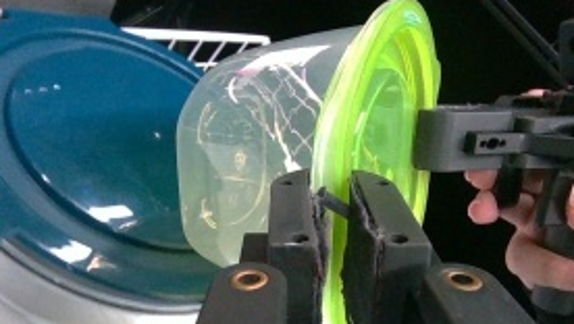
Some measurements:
Question: Could you work out the distance between the dark blue lid at (42, 154) and the surface at (498, 40)?
Answer: ~42.7 in

Question: How far back from the lens is the surface at (61, 233)?
Answer: ~5.3 in

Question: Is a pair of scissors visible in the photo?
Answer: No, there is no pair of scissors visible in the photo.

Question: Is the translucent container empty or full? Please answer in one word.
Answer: Empty

Question: 10 in: is the dark blue lid at (42, 154) farther than that from the camera? Write 1 for yes and 0 for no.
Answer: 0

Question: Is the separation between the surface at (204, 258) and the camera under 10 in? Write 1 for yes and 0 for no.
Answer: 1

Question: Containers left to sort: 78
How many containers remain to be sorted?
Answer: 78 containers

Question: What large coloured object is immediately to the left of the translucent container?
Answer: A dark blue, rounded, glossy object is to the left of the translucent container.

